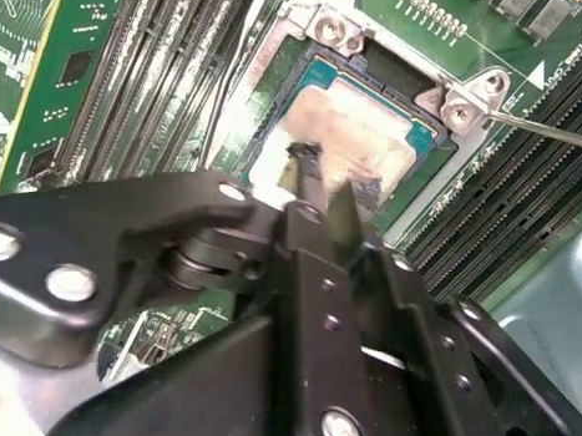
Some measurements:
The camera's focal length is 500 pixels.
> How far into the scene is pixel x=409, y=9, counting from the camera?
141 mm, roughly.
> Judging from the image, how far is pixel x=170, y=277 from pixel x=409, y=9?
Around 99 mm, point to point.
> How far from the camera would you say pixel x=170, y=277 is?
105 mm.
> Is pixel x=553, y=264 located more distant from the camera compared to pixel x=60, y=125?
yep
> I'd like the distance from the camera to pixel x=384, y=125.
It's roughly 151 mm from the lens.
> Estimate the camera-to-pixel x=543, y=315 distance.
About 174 mm.
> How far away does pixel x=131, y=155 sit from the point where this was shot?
It's 165 mm away.
